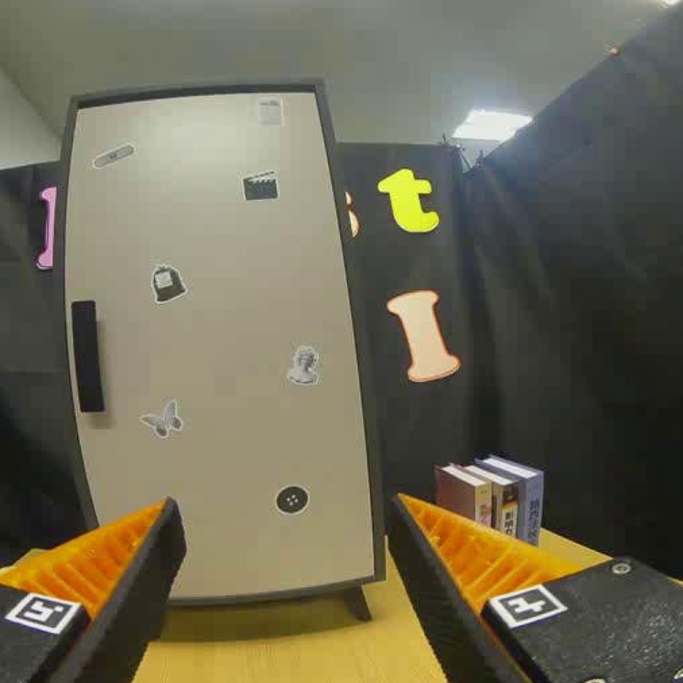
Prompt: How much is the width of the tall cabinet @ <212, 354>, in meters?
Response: 0.333 m.

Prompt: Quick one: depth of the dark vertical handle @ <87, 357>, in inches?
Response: 18.1 in.

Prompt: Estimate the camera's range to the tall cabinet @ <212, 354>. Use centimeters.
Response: 49.7 cm.

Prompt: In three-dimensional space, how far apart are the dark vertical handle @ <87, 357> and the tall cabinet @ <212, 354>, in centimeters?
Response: 14.5 cm.

